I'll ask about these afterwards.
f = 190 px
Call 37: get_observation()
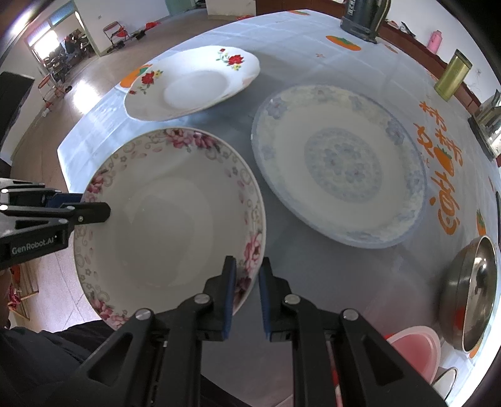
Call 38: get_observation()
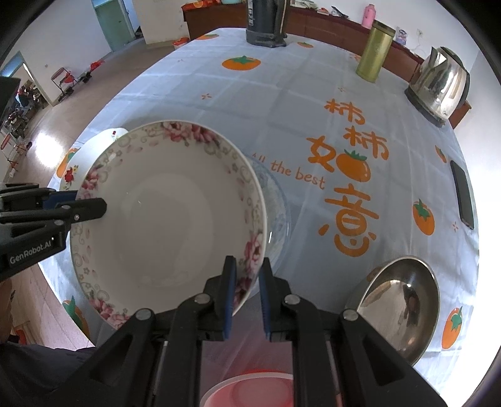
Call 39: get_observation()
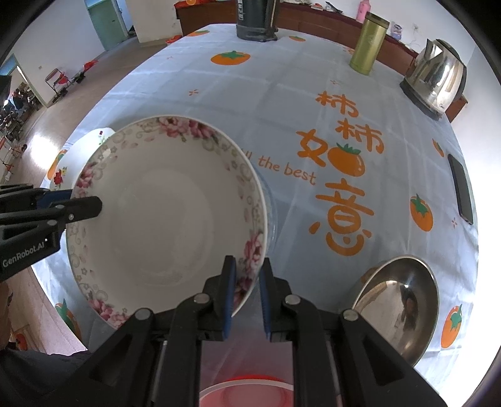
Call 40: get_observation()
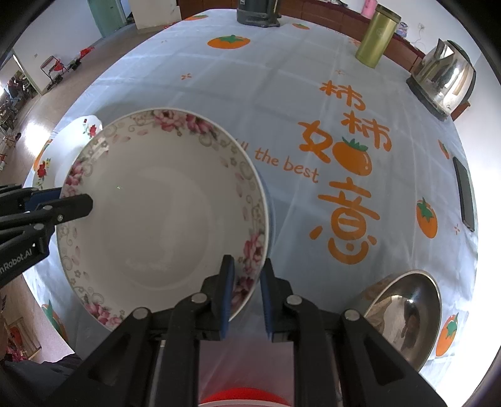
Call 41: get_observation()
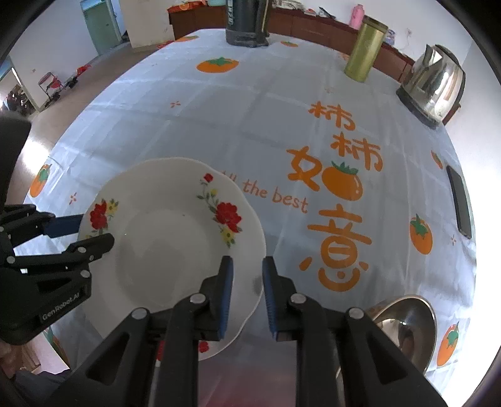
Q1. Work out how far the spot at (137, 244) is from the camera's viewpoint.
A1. around 15.9 centimeters

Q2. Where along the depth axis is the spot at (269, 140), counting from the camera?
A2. around 22.6 centimeters

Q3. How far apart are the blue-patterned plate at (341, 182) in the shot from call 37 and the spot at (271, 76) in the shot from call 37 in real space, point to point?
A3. around 17.4 centimeters

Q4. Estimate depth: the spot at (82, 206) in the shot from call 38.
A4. around 11.4 centimeters

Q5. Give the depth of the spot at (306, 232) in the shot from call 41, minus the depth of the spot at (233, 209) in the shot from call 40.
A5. 4.6 centimeters

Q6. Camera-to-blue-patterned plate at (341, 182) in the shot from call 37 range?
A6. around 15.3 centimeters

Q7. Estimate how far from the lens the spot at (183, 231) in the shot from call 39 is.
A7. around 14.7 centimeters

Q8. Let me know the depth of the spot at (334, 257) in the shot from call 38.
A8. around 19.1 centimeters

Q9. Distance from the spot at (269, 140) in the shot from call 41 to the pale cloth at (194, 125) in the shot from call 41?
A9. around 10.5 centimeters

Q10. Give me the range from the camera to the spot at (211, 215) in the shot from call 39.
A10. around 14.6 centimeters

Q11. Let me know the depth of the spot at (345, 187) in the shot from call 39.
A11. around 20.8 centimeters

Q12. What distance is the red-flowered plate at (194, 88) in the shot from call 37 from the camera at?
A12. around 20.8 centimeters

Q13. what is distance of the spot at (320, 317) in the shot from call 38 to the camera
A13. around 6.3 centimeters

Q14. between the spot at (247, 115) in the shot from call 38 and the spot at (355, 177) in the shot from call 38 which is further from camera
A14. the spot at (247, 115) in the shot from call 38

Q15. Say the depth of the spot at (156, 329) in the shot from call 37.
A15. around 6.2 centimeters

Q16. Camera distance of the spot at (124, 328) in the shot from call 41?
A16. around 5.3 centimeters

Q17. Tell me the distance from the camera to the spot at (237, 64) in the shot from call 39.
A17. around 31.2 centimeters

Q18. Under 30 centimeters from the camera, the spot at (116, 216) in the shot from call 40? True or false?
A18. true

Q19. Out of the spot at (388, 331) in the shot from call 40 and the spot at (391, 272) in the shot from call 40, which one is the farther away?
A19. the spot at (391, 272) in the shot from call 40

